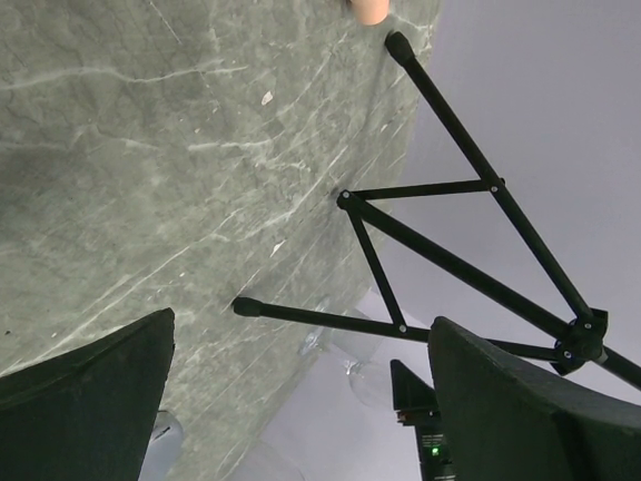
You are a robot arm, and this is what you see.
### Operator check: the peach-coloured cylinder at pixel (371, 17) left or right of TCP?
Right

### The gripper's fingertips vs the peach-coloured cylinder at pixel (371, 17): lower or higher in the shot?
Lower

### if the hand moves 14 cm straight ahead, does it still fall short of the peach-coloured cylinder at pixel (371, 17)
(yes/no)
Yes

